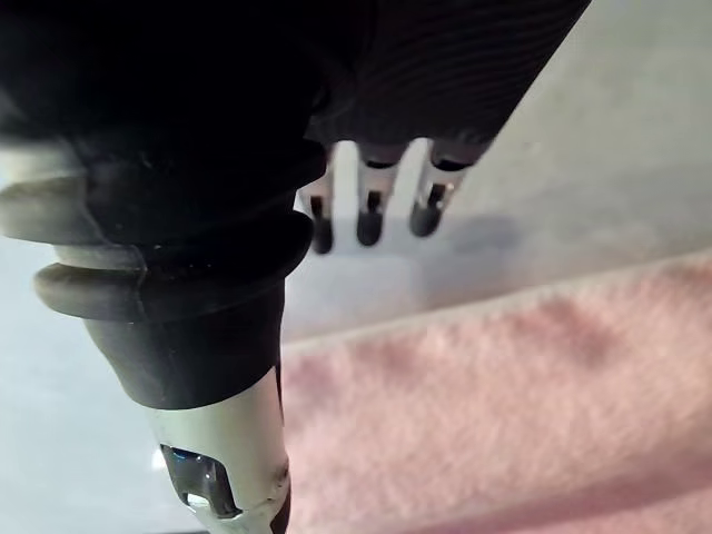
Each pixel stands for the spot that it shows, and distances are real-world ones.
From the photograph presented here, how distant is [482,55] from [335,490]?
0.823ft

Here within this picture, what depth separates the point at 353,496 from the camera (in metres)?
0.23

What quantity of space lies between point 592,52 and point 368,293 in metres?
0.22

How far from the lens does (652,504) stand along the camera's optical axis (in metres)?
0.21

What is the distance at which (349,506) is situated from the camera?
22.8 cm

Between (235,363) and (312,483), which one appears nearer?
(235,363)

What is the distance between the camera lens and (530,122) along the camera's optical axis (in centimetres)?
23.3

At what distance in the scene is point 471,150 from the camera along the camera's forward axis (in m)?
0.12

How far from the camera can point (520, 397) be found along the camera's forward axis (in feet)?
0.68

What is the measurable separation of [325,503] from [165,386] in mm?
210

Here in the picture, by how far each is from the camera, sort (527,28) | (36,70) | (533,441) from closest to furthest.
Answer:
(36,70), (527,28), (533,441)

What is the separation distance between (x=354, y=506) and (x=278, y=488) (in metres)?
0.16

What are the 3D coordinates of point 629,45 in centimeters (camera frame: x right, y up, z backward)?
(18.7, 15.6, -21.7)

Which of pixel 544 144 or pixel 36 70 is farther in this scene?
pixel 544 144

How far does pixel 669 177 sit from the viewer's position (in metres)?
0.23

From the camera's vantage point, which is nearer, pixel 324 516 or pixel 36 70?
pixel 36 70

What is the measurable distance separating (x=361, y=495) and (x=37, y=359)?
1.081ft

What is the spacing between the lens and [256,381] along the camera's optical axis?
0.08 metres

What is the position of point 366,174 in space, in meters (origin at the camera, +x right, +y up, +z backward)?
(0.009, 0.048, -0.152)

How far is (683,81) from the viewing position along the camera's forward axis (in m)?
0.22

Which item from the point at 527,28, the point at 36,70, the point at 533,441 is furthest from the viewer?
the point at 533,441

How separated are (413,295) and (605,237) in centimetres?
14.2

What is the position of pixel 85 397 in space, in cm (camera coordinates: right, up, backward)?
(-25.1, -11.3, -32.2)
